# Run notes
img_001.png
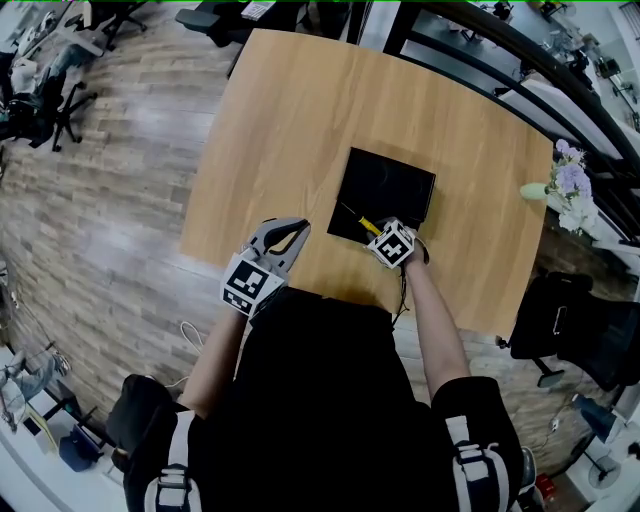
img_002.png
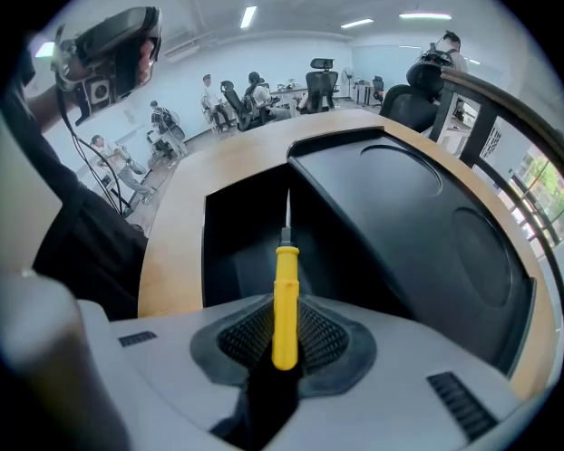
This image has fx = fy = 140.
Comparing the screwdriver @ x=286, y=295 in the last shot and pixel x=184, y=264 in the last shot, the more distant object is pixel x=184, y=264 in the last shot.
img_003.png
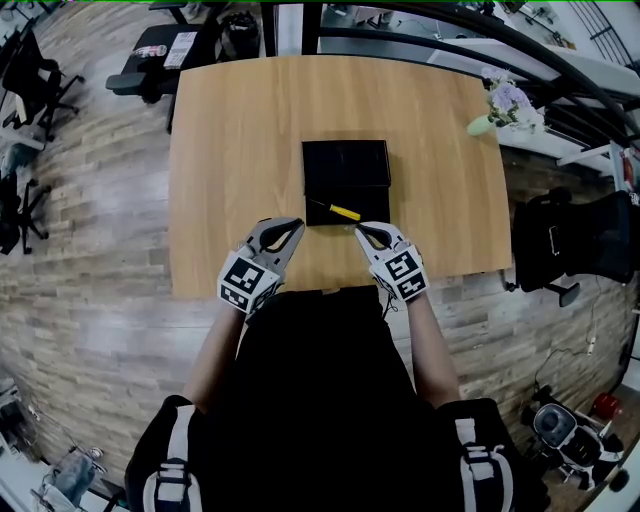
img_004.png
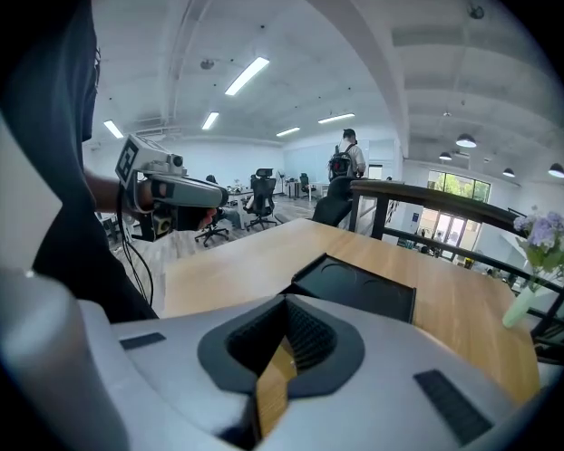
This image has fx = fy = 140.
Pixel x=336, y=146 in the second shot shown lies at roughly 131 millimeters from the camera.
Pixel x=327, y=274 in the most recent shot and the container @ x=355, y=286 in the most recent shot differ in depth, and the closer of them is the container @ x=355, y=286 in the most recent shot.
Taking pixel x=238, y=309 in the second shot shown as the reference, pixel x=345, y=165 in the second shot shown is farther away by 29 millimeters.
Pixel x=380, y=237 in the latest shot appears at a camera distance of 646 millimeters.
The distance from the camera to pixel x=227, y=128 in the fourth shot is 4531 millimeters.
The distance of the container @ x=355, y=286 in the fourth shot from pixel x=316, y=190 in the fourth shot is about 5592 millimeters.
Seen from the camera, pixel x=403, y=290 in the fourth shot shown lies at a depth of 218 millimeters.
